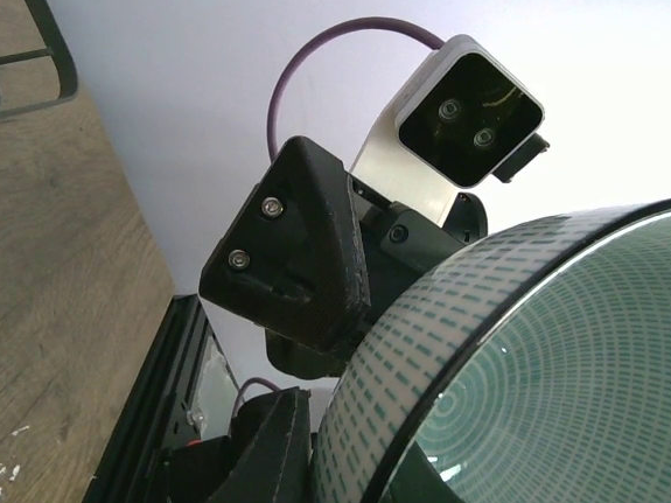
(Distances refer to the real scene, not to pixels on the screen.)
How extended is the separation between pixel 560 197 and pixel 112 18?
0.665 meters

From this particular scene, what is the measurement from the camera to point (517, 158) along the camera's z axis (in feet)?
0.604

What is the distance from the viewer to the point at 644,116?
0.671 m

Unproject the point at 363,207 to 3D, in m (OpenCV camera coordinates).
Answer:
(0.011, -0.018, 0.186)

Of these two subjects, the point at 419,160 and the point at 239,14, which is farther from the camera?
the point at 239,14

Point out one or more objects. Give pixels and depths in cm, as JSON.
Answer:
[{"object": "bowl", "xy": [558, 389], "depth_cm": 12.3}]

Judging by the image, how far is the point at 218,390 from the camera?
0.652 metres

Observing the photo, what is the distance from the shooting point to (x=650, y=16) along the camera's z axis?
0.620 m

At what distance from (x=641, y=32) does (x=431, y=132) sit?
2.092 ft

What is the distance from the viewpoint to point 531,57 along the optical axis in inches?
24.37

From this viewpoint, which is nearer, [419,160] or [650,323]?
[650,323]

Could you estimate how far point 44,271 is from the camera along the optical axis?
0.349m

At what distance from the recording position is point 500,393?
0.414ft

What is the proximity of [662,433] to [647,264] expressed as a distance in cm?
4.9

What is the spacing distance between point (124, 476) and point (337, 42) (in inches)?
20.86

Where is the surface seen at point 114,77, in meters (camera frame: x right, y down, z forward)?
(-0.274, -0.216, 0.560)

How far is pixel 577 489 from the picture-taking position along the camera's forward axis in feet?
0.390

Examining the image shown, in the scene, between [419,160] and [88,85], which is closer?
[419,160]
